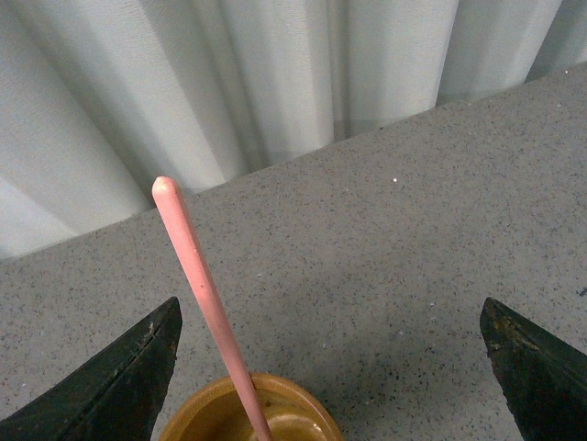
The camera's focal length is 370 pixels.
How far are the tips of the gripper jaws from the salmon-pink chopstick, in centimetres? ~5.8 cm
